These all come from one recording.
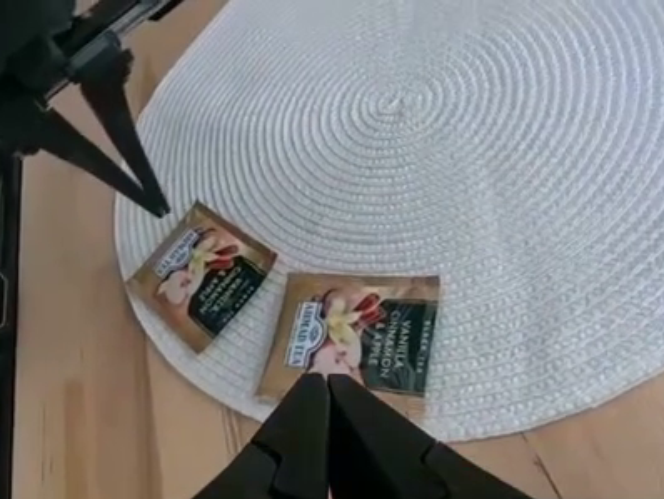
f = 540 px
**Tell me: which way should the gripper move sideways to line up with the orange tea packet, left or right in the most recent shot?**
left

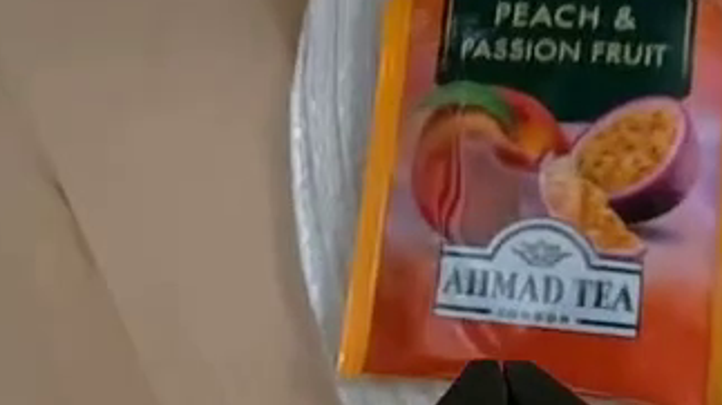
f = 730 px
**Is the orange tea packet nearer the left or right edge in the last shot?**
right

